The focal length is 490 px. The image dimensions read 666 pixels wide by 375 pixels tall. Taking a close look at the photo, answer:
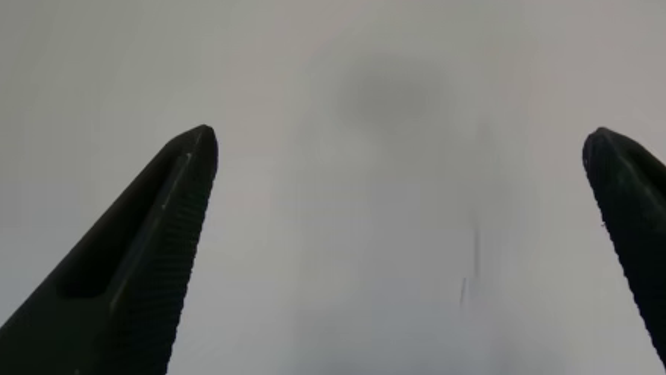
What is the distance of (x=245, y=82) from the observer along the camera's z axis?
32.1 cm

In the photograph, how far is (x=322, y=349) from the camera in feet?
0.925

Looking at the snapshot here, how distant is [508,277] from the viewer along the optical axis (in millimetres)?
298

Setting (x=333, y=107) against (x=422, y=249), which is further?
(x=333, y=107)

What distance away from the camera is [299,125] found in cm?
31.5

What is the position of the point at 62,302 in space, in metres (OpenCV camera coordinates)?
(-0.041, 0.018, 0.078)

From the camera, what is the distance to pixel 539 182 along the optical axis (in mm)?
315

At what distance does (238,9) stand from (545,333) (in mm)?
288

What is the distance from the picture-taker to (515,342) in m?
0.289

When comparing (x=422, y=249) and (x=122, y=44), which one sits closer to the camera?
(x=422, y=249)

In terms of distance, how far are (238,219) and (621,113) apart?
27.2cm

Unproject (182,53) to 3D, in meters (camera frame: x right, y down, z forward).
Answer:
(-0.098, -0.088, 0.324)

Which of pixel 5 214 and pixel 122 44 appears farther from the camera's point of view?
pixel 122 44

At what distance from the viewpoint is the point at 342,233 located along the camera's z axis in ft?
0.983

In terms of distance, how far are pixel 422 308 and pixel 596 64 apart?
0.219 meters

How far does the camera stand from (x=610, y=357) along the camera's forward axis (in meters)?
0.290

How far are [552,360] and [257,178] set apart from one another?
0.208m

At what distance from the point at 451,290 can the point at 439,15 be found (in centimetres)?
19.2

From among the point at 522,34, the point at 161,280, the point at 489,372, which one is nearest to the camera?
the point at 161,280

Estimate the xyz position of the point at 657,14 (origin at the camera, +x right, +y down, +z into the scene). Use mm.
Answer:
(251, -133, 355)

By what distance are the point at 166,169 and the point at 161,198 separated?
11 mm

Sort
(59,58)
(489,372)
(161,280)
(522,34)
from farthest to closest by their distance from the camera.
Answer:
(522,34) → (59,58) → (489,372) → (161,280)

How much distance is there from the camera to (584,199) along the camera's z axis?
31.4 centimetres
